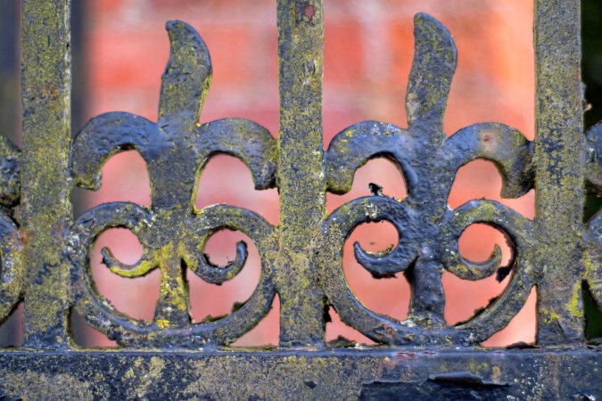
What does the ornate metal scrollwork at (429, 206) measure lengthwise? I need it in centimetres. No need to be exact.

16 cm

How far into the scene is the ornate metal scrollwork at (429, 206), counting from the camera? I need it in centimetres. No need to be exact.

53 cm

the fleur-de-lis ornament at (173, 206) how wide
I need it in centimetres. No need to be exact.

10 cm

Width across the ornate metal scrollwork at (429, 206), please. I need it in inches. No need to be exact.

4 in

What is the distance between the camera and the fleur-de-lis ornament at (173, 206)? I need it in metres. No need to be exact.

0.53 m

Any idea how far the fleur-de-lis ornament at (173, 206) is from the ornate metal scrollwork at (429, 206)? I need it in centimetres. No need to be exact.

13 cm

